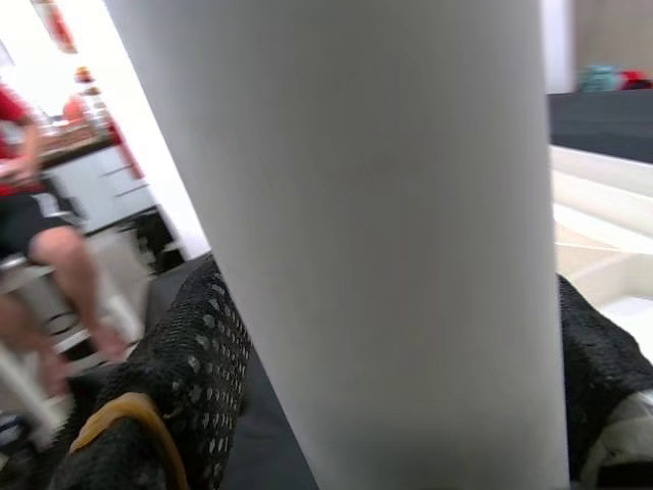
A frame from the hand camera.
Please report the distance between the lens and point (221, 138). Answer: 5.3 cm.
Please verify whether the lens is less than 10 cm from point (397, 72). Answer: Yes.
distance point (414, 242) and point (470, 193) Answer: 0.9 cm.
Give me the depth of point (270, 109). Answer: 5.0 cm.
